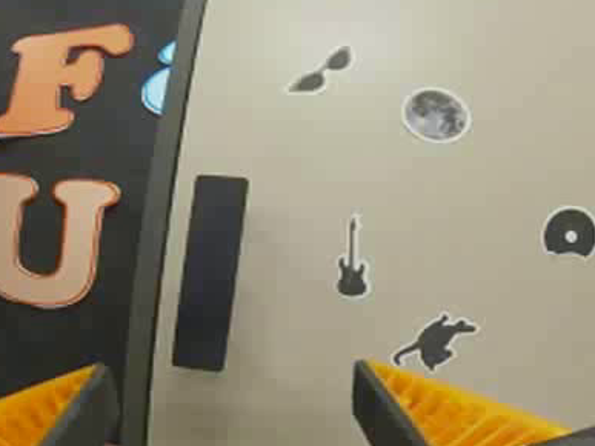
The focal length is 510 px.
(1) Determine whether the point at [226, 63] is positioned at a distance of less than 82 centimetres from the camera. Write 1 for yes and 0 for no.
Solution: 1
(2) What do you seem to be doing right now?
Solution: Perhaps reaching toward a cabinet door
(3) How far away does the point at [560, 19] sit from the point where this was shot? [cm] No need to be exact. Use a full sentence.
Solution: The camera depth at the point at [560, 19] is 35 centimetres.
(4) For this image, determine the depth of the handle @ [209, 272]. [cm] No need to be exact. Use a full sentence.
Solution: The camera's distance to the handle @ [209, 272] comes out to 30 centimetres.
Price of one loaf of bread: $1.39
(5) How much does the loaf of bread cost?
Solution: $1.39
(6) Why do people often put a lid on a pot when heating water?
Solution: A lid traps heat, so the water boils faster and uses less energy.
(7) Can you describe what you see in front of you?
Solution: I see a beige panel with a dark rectangular handle and several black-and-grey stickers, next to a dark surface with large orange letters, and my orange gripper fingers at the bottom.
